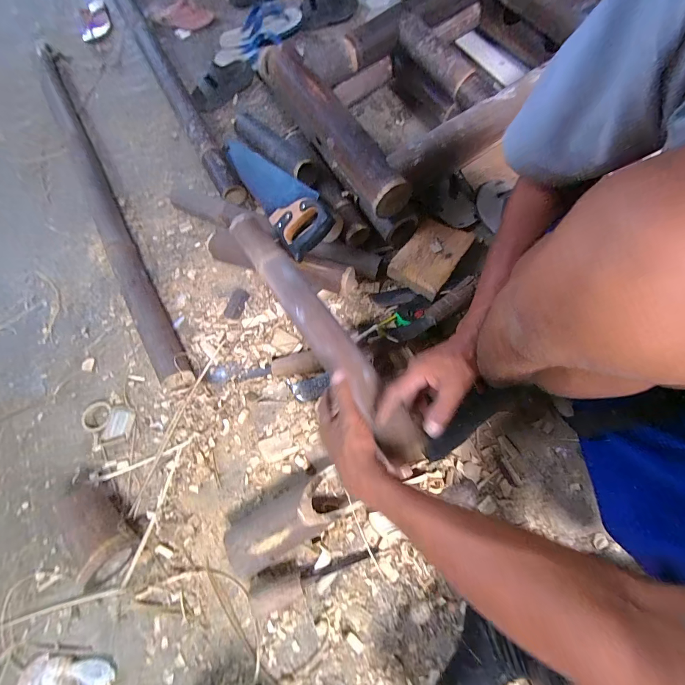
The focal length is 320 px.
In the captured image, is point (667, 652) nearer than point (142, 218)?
Yes

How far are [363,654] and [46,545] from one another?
1.852ft

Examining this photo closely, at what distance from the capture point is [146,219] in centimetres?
78.5

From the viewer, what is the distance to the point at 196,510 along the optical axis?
56.3 centimetres

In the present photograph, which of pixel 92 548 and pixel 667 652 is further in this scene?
pixel 92 548

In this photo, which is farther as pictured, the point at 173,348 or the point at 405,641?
the point at 173,348

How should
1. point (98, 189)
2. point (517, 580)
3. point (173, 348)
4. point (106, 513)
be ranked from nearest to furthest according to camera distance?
1. point (517, 580)
2. point (106, 513)
3. point (173, 348)
4. point (98, 189)

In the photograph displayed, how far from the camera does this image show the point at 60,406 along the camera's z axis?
0.645 m

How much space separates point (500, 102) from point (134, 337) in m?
0.851

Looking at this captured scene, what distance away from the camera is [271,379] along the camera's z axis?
2.071 feet

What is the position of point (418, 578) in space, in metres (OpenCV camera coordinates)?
(0.119, 0.370, 0.510)

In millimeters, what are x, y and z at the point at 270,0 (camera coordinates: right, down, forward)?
(-209, -996, 946)

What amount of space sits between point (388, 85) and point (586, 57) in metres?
0.744

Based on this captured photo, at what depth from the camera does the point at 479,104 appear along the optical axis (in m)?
0.608

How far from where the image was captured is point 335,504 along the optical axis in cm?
56.0

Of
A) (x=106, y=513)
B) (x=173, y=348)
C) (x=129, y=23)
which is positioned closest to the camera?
(x=106, y=513)

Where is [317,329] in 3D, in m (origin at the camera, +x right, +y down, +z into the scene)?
(-0.039, -0.020, 0.507)

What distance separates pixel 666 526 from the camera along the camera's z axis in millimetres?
339

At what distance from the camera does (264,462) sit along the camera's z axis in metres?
0.582

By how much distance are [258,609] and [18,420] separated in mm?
594

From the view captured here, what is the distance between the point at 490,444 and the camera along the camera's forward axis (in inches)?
22.62

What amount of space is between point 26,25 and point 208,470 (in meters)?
1.415

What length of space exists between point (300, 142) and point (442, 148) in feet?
1.095
